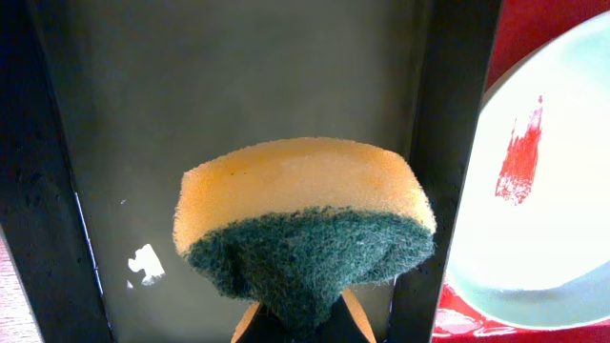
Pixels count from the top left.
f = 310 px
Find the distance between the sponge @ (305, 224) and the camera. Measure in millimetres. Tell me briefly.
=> Estimated at 54 mm.
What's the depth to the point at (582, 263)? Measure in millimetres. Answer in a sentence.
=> That's 197 mm.
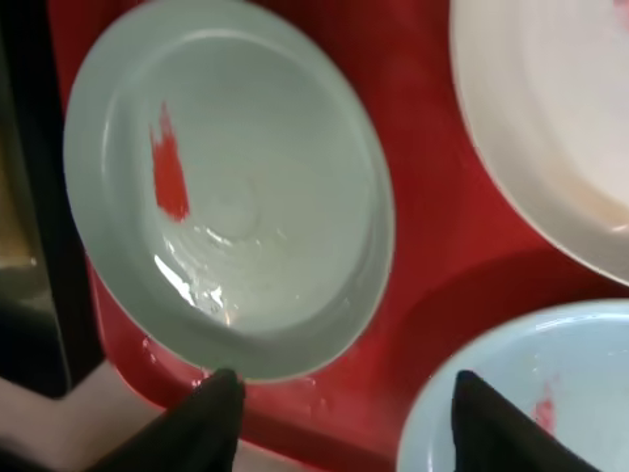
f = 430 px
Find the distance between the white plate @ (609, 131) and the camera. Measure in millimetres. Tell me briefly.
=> Estimated at 143 mm.
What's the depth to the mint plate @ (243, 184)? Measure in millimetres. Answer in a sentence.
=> That's 221 mm.
